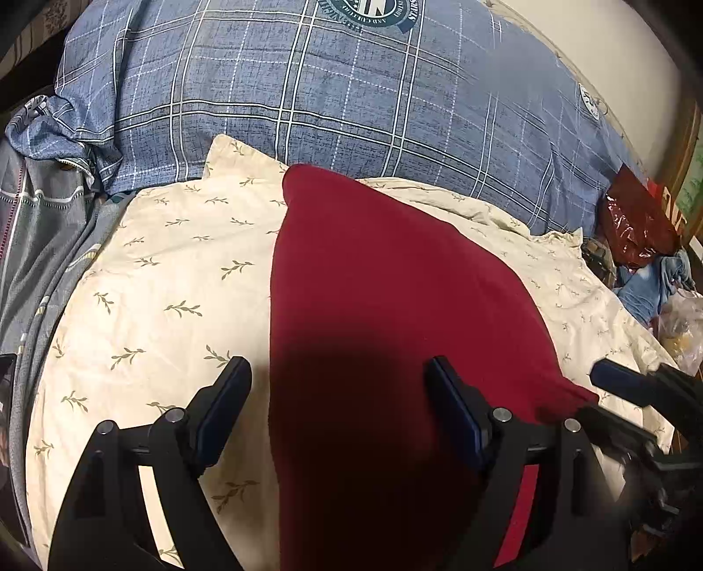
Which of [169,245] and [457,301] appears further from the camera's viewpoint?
[169,245]

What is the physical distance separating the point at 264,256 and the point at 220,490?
6.47 inches

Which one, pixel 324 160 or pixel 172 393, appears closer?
pixel 172 393

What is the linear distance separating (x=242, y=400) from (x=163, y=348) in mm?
74

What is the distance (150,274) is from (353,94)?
312 mm

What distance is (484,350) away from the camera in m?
0.126

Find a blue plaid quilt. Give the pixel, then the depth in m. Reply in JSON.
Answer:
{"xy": [334, 87], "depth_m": 0.277}

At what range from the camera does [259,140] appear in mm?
293

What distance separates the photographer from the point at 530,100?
298 mm

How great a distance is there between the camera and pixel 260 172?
289 mm

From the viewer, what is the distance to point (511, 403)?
0.109 metres

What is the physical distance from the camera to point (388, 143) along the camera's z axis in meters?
0.320

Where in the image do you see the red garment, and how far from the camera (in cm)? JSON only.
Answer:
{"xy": [387, 316], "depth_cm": 12.1}

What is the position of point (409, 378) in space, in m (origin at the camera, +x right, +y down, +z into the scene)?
(0.030, 0.038, 0.106)

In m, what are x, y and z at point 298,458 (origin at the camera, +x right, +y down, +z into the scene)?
(-0.015, 0.062, 0.083)

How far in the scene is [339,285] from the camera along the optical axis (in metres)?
0.123

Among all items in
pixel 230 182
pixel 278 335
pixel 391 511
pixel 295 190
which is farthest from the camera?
pixel 230 182

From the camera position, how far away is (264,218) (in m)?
0.252

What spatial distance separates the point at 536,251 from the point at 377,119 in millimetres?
340
